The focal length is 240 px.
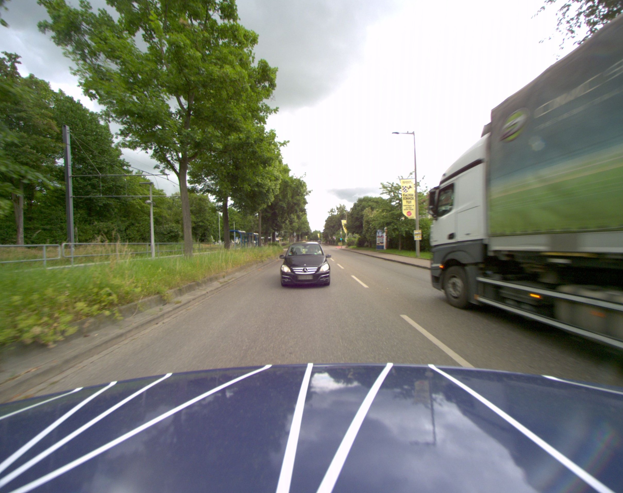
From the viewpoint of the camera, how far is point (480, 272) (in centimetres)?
462

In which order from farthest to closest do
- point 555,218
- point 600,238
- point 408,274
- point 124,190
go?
point 124,190 > point 408,274 > point 555,218 > point 600,238

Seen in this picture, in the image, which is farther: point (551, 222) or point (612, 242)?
point (551, 222)

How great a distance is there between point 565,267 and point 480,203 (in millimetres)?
2170

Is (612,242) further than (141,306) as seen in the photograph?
No

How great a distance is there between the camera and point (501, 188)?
13.4 ft

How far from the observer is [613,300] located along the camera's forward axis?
10.5 ft

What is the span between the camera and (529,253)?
357cm

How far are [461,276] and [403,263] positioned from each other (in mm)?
12829

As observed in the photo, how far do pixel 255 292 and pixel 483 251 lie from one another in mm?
6588

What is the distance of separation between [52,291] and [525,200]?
7.43 meters

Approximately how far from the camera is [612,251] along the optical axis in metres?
2.58

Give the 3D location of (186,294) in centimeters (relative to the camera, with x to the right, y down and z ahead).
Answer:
(-359, 138, 677)

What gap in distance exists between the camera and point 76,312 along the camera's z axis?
385 centimetres

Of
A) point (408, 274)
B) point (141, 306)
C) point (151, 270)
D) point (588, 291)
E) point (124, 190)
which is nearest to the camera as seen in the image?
point (588, 291)

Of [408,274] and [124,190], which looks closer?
[408,274]

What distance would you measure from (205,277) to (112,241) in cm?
2456

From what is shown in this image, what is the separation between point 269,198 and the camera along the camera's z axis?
16442mm

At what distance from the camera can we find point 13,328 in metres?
2.97

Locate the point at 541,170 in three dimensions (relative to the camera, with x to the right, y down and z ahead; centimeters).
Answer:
(342, -112, 351)

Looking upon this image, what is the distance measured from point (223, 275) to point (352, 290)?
17.6ft

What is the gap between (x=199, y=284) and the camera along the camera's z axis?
25.0ft

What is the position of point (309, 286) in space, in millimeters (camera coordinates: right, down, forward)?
(-95, 1503, 8780)
